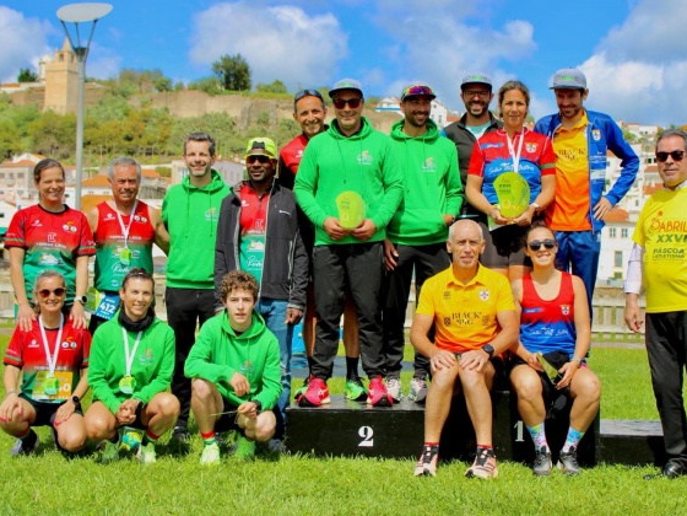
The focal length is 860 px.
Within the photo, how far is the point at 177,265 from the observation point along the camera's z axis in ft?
20.4

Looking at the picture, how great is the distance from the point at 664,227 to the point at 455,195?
1.40m

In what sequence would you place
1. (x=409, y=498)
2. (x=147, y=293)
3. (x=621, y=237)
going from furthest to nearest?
(x=621, y=237) → (x=147, y=293) → (x=409, y=498)

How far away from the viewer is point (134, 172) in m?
6.29

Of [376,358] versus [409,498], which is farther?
[376,358]

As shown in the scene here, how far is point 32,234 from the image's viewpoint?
604 centimetres

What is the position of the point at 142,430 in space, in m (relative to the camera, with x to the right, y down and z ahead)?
(-1.28, 1.10, 5.53)

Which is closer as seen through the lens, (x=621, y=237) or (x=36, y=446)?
(x=36, y=446)

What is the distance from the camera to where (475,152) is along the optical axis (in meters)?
5.96

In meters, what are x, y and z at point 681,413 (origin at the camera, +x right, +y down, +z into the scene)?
(2.09, 0.96, 5.29)

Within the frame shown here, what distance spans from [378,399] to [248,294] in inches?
44.1

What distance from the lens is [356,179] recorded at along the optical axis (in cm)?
579

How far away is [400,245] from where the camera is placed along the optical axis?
588 centimetres

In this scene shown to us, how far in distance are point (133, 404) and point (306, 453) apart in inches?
45.4

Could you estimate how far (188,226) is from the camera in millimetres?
6269

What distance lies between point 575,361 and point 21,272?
149 inches

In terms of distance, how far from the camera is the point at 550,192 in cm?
580

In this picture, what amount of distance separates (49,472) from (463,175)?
337 cm

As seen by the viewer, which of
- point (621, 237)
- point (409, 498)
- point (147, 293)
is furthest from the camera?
point (621, 237)

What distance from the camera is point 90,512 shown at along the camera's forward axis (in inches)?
170

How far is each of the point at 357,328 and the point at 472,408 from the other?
3.91 ft

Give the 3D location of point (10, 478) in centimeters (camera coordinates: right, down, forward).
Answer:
(-193, 128, 505)
